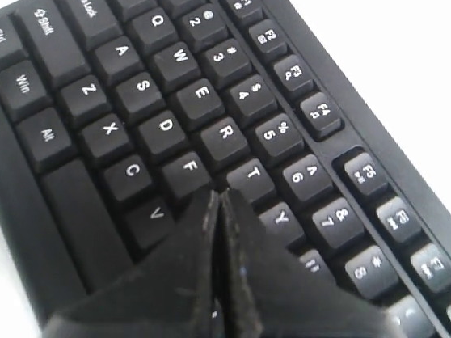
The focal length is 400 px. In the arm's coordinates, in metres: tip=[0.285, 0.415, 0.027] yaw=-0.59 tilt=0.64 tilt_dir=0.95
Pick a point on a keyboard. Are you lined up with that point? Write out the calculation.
Keyboard: pixel (162, 74)
Spot straight below the gripper: (215, 239)
Error right in the picture ≈ -0.021 m
Error up in the picture ≈ 0.063 m
Picture right, in the arm's axes = (cos(yaw), sin(yaw)) = (cos(-0.59), sin(-0.59)) = (0.831, -0.556)
Picture up, in the arm's axes = (-sin(yaw), cos(yaw)) = (0.556, 0.831)
Move = error right · picture right + error up · picture up = -0.021 · (0.831, -0.556) + 0.063 · (0.556, 0.831) = (0.018, 0.064) m
Target = tip + move = (0.285, 0.415) + (0.018, 0.064) = (0.303, 0.479) m
Length of the move = √(0.018² + 0.064²) = 0.066 m
Lined up (within 0.02 m)? 0.066 ≥ 0.02, so no
